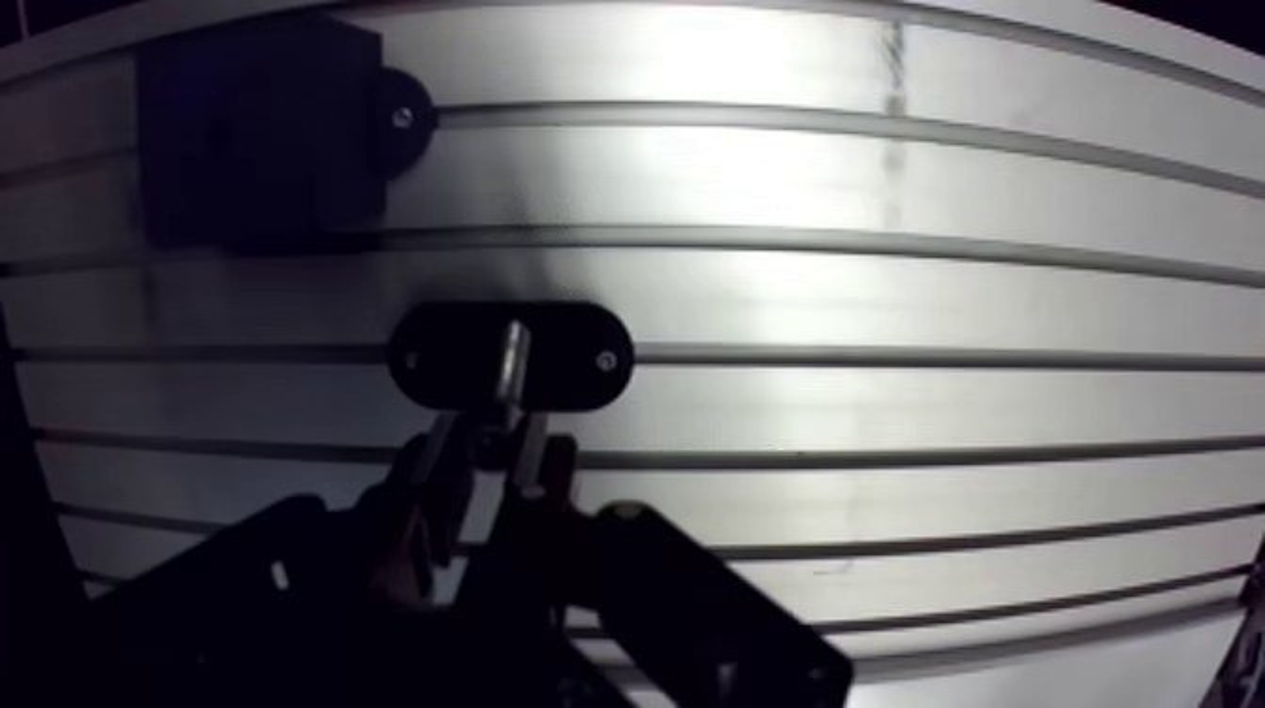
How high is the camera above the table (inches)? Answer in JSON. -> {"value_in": 11.4}
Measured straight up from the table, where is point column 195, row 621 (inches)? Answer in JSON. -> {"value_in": 8.3}
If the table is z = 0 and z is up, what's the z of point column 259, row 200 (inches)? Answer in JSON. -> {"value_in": 2.8}
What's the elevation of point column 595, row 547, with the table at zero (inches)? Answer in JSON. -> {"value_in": 7.1}
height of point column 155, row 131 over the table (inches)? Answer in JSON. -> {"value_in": 2.8}
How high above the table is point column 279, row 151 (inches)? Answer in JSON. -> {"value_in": 2.8}
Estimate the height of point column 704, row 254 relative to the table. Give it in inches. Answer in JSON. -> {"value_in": 0.0}
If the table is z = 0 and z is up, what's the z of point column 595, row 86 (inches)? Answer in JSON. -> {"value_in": 0.0}
